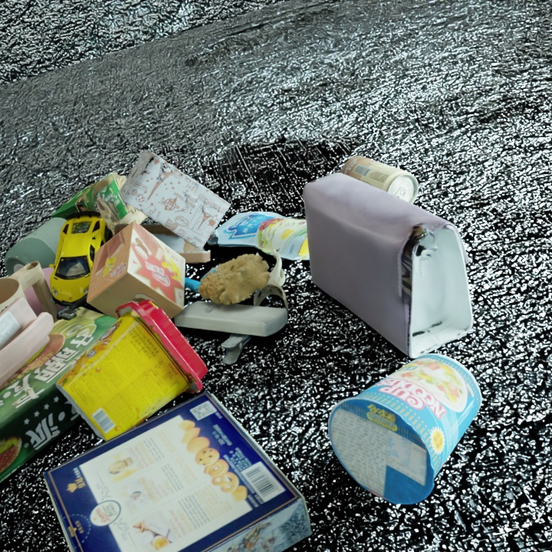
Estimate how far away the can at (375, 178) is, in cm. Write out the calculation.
Edge pixels: (346, 161), (417, 192)
Physical size ≈ 11.4 cm
Apparent size = √((417 − 346)² + (192 − 161)²) = 77 px
Focal length ≈ 700 px
Depth = focal length × physical size ÷ apparent size = 700 × 11.4 ÷ 77 = 103.6 cm
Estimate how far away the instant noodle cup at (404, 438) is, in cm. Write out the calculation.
Edge pixels: (445, 356), (366, 490)
Physical size ≈ 13.2 cm
Apparent size = √((445 − 366)² + (490 − 356)²) = 156 px
Depth = focal length × physical size ÷ apparent size = 700 × 13.2 ÷ 156 = 59.2 cm
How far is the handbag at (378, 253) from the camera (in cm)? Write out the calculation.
Edge pixels: (303, 192), (472, 323)
Physical size ≈ 23.6 cm
Apparent size = √((472 − 303)² + (323 − 192)²) = 214 px
Depth = focal length × physical size ÷ apparent size = 700 × 23.6 ÷ 214 = 77.2 cm
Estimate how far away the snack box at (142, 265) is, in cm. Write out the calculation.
Edge pixels: (90, 276), (185, 276)
Physical size ≈ 11.8 cm
Apparent size = 185 − 90 = 95 px
Depth = focal length × physical size ÷ apparent size = 700 × 11.8 ÷ 95 = 86.9 cm
